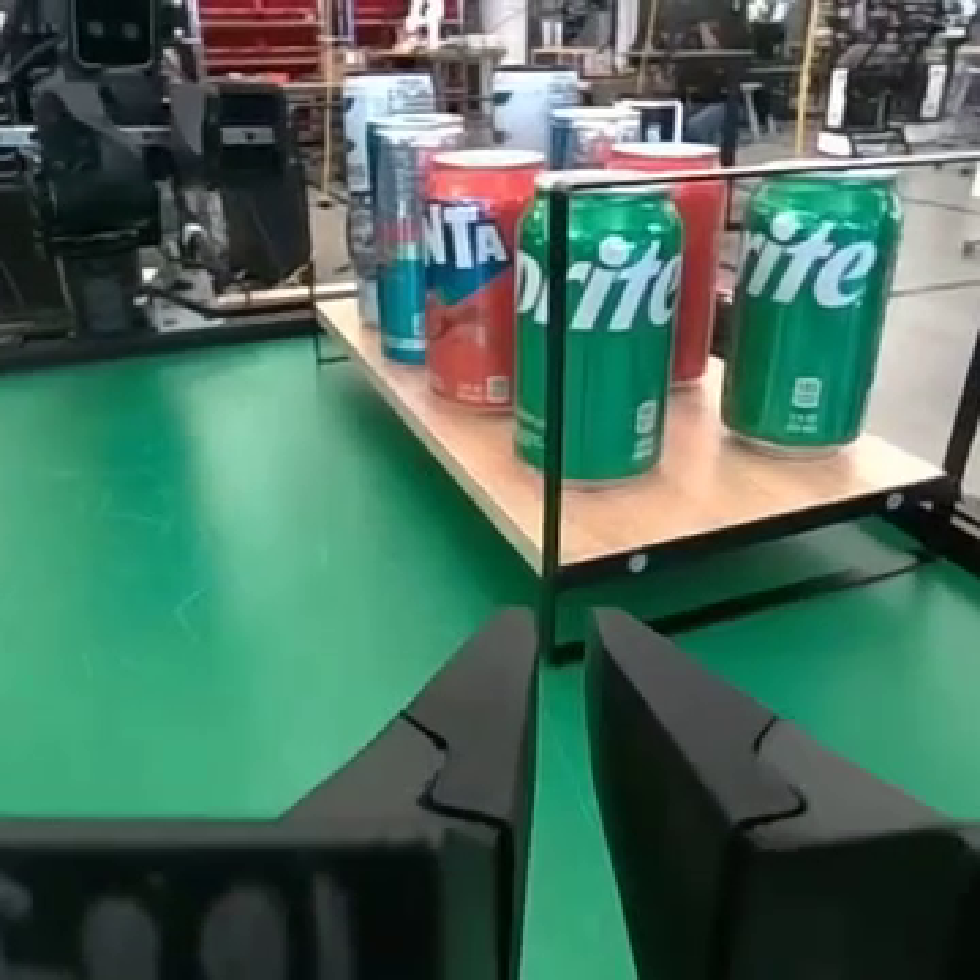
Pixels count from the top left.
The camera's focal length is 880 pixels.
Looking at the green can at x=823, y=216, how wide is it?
Around 2.5 inches.

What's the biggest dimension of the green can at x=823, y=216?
Around 4.6 inches.

